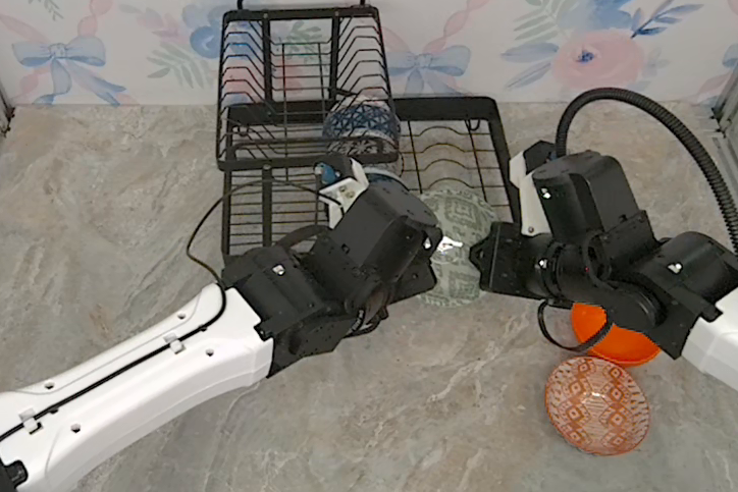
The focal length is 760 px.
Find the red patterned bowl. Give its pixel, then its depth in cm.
(596, 405), 90.4 cm
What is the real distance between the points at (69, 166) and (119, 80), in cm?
16.7
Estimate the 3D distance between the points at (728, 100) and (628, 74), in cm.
17.1
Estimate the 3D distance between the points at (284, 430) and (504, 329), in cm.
30.9
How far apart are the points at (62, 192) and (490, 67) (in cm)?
68.5
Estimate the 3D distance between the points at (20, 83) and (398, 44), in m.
0.606
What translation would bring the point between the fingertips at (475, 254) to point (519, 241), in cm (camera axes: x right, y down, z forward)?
2.0, -2.0, -9.9
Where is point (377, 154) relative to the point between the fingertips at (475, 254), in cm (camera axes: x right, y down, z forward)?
-9.9, -10.7, 4.7
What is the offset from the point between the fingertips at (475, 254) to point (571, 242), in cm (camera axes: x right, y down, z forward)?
3.8, -2.5, -19.0
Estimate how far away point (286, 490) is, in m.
0.860
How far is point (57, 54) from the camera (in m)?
1.186
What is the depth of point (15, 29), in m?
1.141
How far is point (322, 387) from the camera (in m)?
0.936
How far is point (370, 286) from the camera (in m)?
0.581
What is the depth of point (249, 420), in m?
0.910
